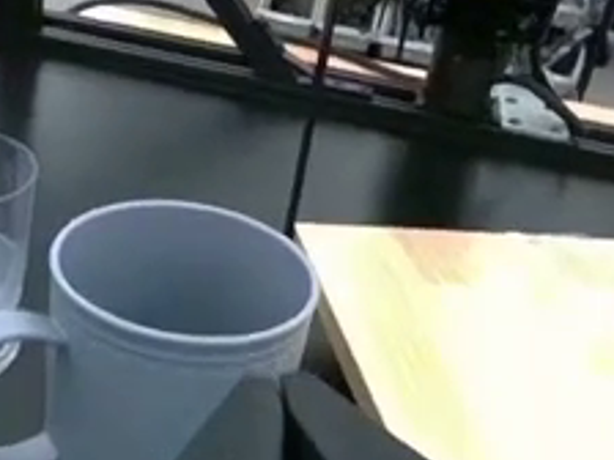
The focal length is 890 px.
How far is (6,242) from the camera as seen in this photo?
331 mm

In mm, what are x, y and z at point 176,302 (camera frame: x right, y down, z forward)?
(-51, 28, 333)

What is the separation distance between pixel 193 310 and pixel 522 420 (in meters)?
0.125

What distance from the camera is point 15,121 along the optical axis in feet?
1.878

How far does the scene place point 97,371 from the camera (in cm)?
25.6

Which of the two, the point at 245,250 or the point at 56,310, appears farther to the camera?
the point at 245,250

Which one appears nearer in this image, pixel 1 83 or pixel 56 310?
pixel 56 310

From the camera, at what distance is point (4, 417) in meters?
0.330

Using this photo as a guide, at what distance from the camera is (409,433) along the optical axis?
29.9 cm

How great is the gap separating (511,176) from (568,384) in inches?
12.50

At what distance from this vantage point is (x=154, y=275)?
1.068 feet

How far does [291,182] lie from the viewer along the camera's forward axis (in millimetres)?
568

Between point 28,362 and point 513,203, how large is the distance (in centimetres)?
35.5

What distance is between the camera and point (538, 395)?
33.4 centimetres

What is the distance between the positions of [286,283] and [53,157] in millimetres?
287

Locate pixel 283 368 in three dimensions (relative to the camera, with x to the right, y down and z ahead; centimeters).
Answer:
(-0.8, 4.3, 27.4)

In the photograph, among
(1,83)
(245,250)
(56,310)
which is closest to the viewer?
(56,310)

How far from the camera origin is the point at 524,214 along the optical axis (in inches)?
23.26

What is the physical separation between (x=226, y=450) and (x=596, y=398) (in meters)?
0.287

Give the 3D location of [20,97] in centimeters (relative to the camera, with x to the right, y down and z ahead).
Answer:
(-20.6, -9.5, 61.2)

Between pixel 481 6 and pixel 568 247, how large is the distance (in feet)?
0.875

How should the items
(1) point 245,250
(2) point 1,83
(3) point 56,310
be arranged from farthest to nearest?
(2) point 1,83 > (1) point 245,250 > (3) point 56,310
